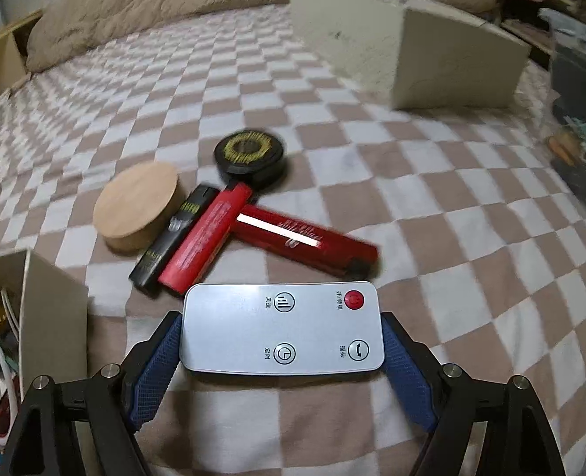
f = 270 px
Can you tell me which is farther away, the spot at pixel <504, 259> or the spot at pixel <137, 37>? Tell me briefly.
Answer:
The spot at pixel <137, 37>, it's more distant.
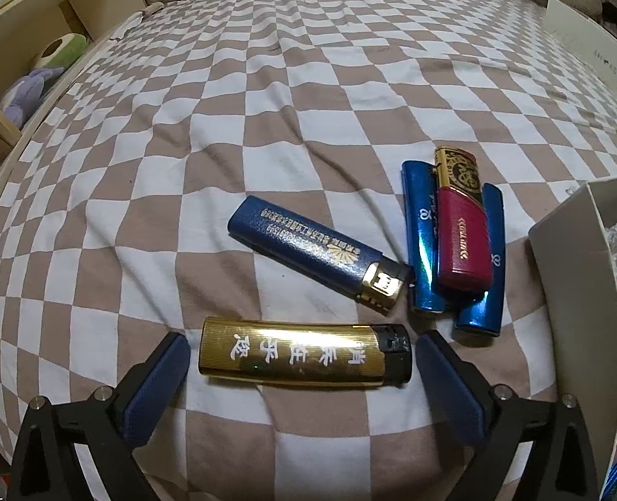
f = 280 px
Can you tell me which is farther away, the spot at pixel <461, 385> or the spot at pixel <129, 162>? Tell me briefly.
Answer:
The spot at pixel <129, 162>, it's more distant.
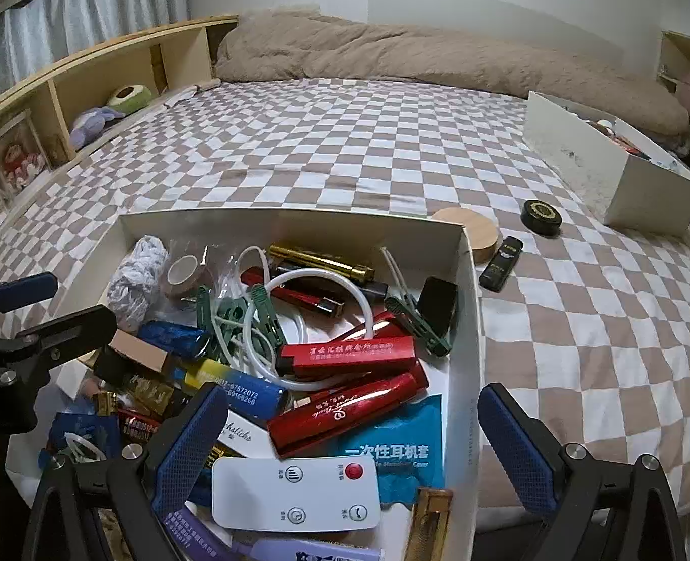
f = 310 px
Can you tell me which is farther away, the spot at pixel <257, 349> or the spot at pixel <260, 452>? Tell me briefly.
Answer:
The spot at pixel <257, 349>, it's more distant.
